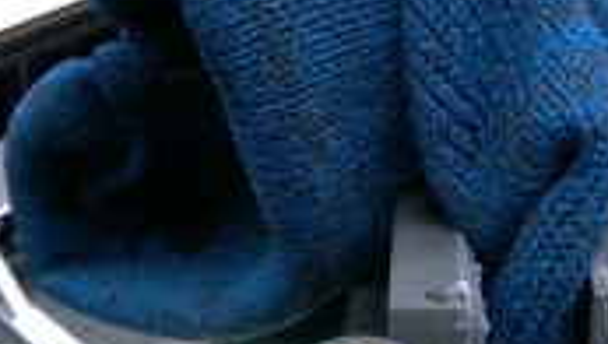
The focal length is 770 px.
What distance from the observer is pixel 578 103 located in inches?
3.14

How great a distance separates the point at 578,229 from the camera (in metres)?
0.081

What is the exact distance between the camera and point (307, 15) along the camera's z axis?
0.087 metres

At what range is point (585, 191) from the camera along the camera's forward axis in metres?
0.081

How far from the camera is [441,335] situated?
76 mm

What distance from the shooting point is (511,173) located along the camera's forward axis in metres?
0.084

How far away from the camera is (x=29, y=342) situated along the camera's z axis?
1756 mm

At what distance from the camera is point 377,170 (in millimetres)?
94

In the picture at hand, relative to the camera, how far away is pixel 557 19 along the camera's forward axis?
0.082m

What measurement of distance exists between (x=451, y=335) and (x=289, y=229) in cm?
2.8

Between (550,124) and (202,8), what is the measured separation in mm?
40

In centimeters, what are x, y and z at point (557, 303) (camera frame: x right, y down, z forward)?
(2.8, 1.5, 8.1)

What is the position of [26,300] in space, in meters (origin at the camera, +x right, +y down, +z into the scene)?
(-0.608, 0.291, 1.837)

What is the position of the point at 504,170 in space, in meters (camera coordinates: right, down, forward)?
(0.023, 0.000, 0.085)
